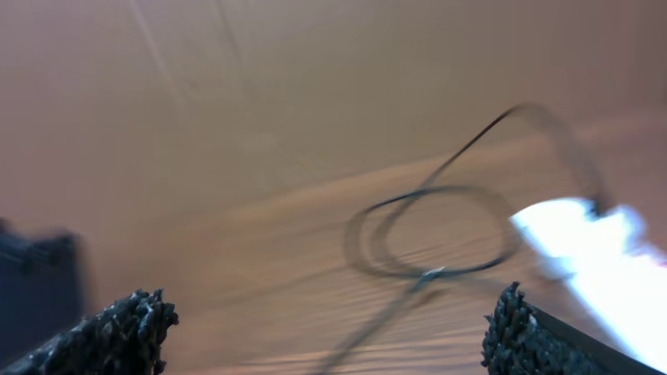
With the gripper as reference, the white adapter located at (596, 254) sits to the right.
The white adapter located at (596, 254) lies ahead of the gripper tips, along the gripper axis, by fifteen centimetres.
